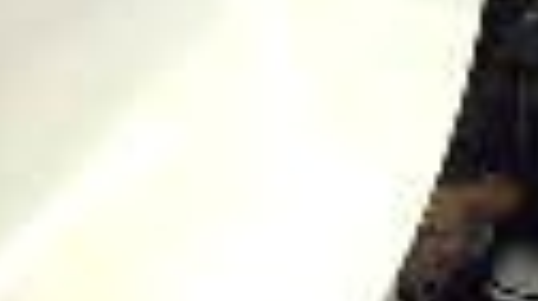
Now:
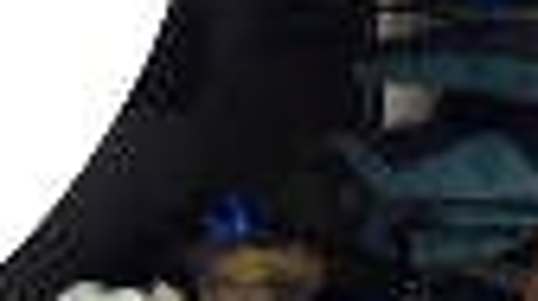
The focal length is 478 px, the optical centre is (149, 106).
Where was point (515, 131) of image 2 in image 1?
out of view
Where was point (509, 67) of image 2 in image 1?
out of view
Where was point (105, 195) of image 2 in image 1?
hidden
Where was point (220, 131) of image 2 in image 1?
hidden
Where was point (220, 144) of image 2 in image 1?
hidden
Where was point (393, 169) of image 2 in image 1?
out of view
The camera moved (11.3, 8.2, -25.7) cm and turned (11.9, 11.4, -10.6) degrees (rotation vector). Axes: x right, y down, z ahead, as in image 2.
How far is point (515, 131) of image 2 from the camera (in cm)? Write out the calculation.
Same point in image 1: out of view, so can't triangulate
Estimated depth ~ 104.0 cm
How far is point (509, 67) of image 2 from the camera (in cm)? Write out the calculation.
Same point in image 1: out of view, so can't triangulate
Estimated depth ~ 103.2 cm
